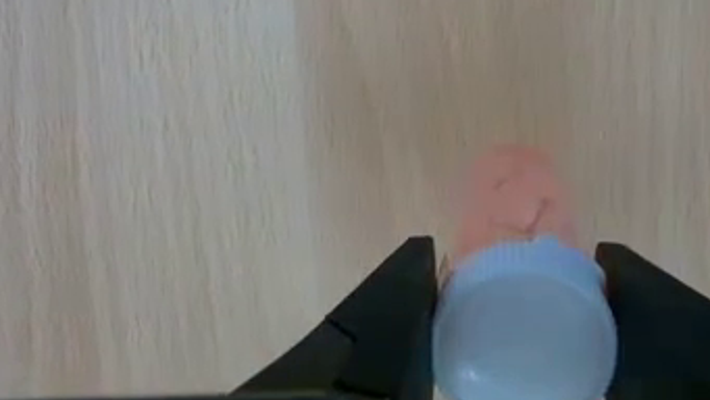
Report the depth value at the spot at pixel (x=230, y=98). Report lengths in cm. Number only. 16.9
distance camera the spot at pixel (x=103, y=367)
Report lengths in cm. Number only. 19.3
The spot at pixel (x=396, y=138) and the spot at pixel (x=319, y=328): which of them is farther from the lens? spot at pixel (x=396, y=138)
